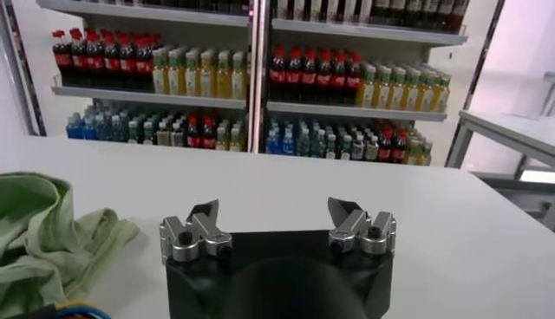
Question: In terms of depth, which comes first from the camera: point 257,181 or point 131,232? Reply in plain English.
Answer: Point 131,232 is nearer.

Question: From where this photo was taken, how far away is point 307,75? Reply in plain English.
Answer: It's about 1.33 m away.

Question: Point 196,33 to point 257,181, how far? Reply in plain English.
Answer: 1.33 m or so.

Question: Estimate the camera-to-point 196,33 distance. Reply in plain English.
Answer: It's 1.52 m away.

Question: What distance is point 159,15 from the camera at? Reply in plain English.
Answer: Point 159,15 sits about 1.21 m away.

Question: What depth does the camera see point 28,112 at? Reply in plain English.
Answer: Close to 2.00 m.

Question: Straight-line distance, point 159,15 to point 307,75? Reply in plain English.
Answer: 0.68 m

